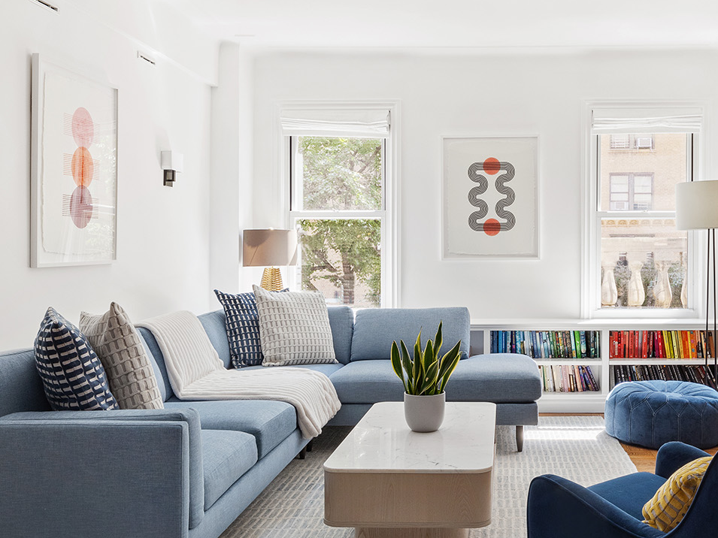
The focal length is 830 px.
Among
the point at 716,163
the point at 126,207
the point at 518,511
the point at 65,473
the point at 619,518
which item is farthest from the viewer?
the point at 716,163

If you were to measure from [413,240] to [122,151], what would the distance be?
227 centimetres

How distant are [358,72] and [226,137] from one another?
1.08 meters

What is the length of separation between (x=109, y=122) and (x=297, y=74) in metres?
2.04

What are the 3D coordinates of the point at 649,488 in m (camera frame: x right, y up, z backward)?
(0.89, -0.67, -2.44)

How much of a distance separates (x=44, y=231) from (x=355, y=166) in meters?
2.78

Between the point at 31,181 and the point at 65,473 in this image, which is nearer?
the point at 65,473

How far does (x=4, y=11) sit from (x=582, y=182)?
3.86 meters

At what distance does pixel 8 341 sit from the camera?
12.4 ft

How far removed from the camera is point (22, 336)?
388cm

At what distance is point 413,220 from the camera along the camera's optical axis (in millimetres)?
6213

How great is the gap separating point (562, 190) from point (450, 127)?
0.96m

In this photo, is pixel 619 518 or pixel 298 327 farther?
pixel 298 327

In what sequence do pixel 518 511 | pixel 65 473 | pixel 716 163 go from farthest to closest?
pixel 716 163
pixel 518 511
pixel 65 473

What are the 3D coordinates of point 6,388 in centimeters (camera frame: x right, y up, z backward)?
(-120, -41, -310)

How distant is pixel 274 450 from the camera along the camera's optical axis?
12.3 ft

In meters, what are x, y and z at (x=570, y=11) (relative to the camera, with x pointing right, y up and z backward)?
(1.31, 1.59, -4.96)

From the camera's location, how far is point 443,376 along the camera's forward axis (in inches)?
137

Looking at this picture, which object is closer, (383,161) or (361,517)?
(361,517)

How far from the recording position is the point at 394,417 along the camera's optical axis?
385 centimetres

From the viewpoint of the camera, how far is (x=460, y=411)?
3929 millimetres

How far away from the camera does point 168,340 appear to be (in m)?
4.24

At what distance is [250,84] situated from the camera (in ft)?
20.8
